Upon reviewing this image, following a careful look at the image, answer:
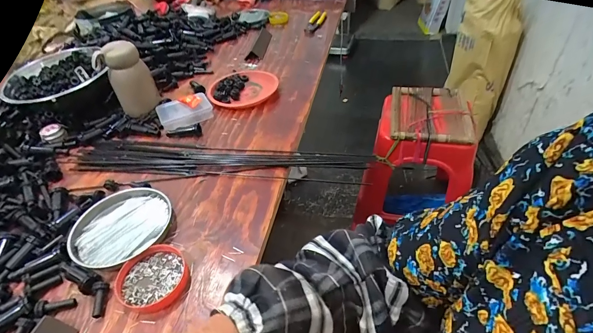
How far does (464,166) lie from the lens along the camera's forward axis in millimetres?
1019

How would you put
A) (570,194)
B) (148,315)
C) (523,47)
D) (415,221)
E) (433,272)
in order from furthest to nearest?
(523,47) → (148,315) → (415,221) → (433,272) → (570,194)

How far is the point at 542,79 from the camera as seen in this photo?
1.237 m

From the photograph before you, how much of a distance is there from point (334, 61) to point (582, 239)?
229.0cm

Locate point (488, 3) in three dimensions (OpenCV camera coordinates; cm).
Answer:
(72.3, -61.6, 121.2)

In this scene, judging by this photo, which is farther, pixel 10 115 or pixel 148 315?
pixel 10 115

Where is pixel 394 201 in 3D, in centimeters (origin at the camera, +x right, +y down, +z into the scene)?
(42.6, 15.2, 140.9)

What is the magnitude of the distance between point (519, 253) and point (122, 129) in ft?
2.144

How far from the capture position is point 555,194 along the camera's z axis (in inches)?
7.23

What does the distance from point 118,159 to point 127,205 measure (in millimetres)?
126

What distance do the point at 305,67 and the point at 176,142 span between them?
1.247ft

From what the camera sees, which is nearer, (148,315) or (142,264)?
(148,315)

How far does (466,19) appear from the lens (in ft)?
4.145

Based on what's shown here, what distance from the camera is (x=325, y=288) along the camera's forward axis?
0.877 ft

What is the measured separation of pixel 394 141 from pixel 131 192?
763 millimetres

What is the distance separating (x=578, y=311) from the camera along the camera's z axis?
0.519ft

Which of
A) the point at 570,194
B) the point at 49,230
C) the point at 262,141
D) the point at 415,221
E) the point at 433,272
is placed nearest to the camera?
the point at 570,194

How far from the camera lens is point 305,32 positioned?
967mm

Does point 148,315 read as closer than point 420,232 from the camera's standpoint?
No

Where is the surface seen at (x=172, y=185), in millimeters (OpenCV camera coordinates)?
(-202, 31, 518)

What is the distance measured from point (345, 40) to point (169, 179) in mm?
1769

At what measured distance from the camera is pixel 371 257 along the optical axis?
0.289 meters

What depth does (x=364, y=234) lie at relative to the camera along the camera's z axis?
321 millimetres
